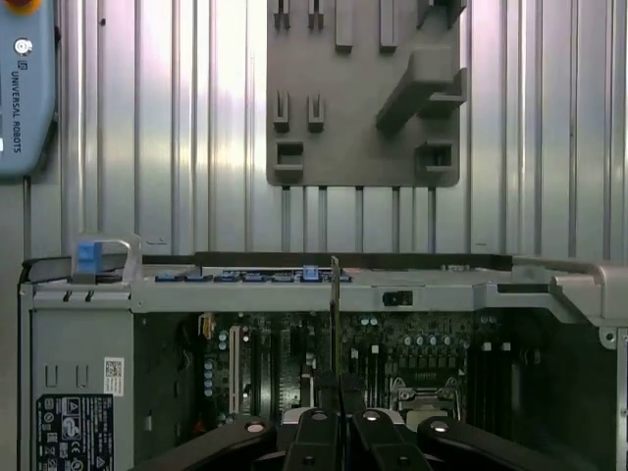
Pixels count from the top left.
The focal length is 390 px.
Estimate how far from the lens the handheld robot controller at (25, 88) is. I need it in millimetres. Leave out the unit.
380
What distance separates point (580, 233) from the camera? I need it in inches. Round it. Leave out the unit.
17
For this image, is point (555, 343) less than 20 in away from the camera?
Yep.
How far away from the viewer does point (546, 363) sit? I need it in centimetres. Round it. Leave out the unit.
35
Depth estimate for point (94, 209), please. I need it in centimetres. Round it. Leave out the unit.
42
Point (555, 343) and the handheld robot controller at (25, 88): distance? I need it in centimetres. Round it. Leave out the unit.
55
